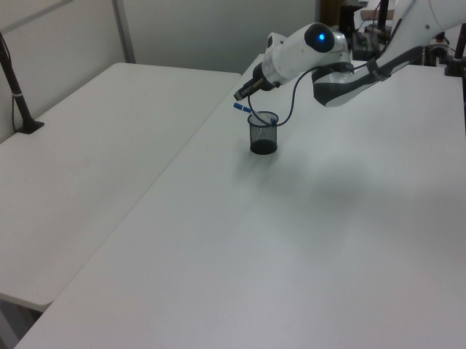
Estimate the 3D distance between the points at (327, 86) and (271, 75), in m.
0.138
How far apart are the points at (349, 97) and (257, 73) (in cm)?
24.1
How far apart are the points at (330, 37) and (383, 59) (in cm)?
12.4
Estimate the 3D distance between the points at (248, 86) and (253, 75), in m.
0.036
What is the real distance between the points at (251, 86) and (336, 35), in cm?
25.2
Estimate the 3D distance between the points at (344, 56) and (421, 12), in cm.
19.6
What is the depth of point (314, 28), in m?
0.963
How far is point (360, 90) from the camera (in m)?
1.026
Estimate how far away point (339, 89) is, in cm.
101.5
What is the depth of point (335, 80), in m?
1.020
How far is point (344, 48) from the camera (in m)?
1.038
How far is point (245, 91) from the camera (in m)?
1.160
